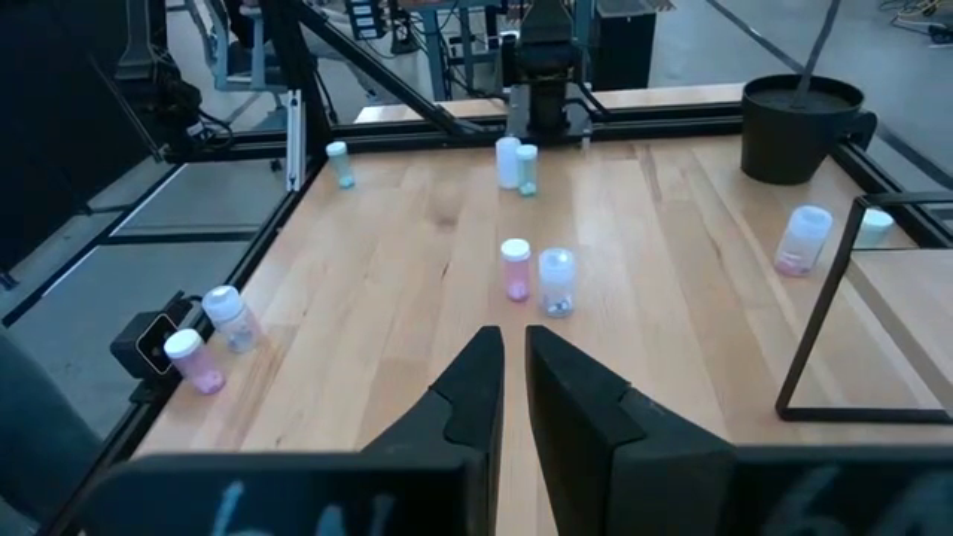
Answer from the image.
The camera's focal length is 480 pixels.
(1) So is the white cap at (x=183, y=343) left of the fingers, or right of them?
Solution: Left
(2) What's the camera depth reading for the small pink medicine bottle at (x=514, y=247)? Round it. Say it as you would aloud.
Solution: Forty-five centimetres
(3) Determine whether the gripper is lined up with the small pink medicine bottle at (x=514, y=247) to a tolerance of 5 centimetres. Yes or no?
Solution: No
